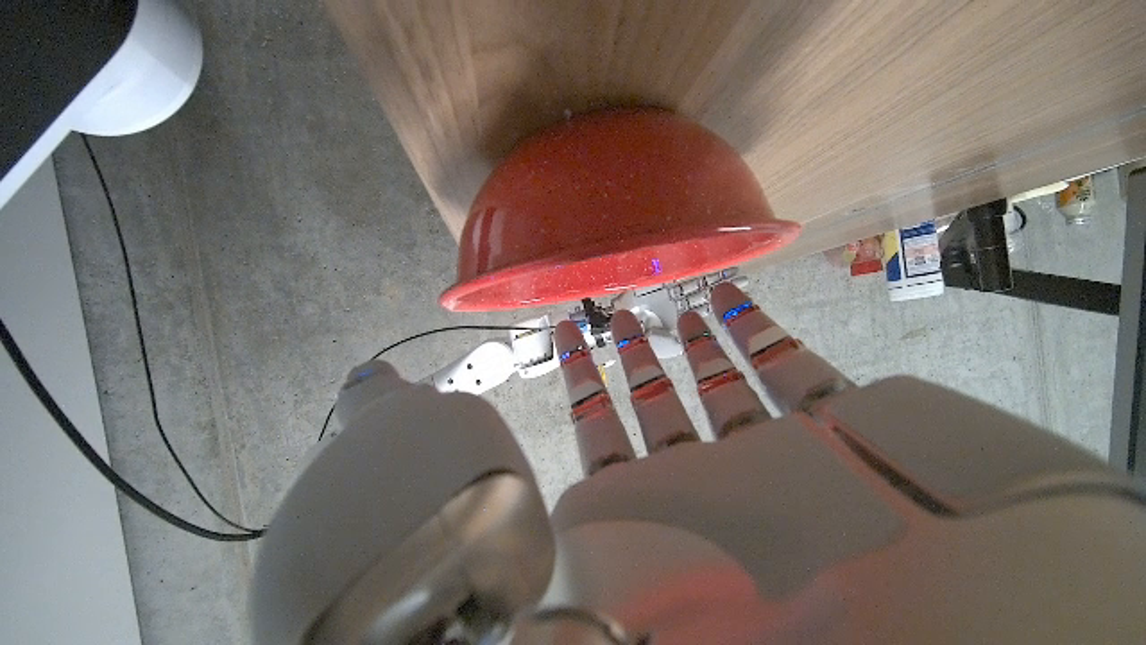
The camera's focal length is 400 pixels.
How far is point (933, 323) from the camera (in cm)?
120.0
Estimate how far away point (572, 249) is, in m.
0.118
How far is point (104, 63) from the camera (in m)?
0.294
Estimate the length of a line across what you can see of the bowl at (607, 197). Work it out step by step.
Actual span ≈ 10.8 cm
Opposite edges: (463, 231), (750, 171)
Apparent span = √((750 - 463)² + (231 - 171)²) = 293 px
